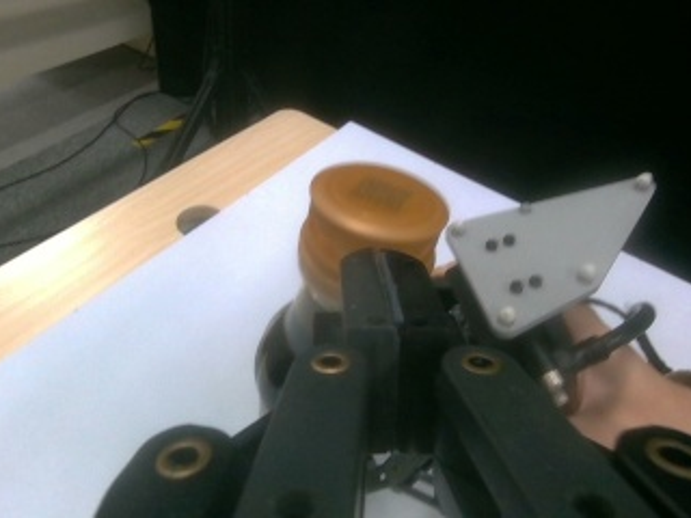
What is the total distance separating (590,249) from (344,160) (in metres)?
0.419

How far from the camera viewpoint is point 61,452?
0.968 ft

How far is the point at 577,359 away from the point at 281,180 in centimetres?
40.3

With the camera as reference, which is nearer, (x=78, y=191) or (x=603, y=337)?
(x=603, y=337)

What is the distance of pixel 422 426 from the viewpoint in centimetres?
8.3

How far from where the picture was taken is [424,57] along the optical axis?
94.8 centimetres

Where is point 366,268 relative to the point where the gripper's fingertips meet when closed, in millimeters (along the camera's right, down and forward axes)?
(-2, -6, -15)

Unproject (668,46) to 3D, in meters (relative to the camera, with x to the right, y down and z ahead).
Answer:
(0.474, -0.313, 0.697)

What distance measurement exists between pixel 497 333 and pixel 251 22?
4.279 ft

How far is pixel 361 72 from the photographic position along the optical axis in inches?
42.07

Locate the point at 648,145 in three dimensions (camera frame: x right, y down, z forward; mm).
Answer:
(500, -187, 782)

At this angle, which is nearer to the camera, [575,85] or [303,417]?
[303,417]

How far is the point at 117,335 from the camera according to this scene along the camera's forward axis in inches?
14.03

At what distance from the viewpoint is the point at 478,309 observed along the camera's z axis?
0.178 meters

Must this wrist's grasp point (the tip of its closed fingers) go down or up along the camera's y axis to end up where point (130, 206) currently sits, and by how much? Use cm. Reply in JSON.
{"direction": "up", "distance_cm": 6.3}

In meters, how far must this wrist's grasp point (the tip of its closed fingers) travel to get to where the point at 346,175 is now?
0.045

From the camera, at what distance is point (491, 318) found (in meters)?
0.160

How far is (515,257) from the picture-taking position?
0.570ft

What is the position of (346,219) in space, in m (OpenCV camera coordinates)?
(0.000, -0.011, 0.125)

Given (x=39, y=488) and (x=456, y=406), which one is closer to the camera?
(x=456, y=406)

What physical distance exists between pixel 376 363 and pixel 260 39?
1.360m

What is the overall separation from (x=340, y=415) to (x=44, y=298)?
0.420m

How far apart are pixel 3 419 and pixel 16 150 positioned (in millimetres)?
1538

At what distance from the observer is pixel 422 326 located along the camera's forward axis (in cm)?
8.0

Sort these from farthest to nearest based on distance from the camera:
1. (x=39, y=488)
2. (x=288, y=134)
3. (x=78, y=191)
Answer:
(x=78, y=191) → (x=288, y=134) → (x=39, y=488)

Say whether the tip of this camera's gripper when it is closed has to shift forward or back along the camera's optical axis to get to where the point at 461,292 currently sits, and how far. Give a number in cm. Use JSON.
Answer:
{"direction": "forward", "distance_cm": 7.7}

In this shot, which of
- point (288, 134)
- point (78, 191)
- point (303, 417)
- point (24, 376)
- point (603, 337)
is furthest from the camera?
point (78, 191)
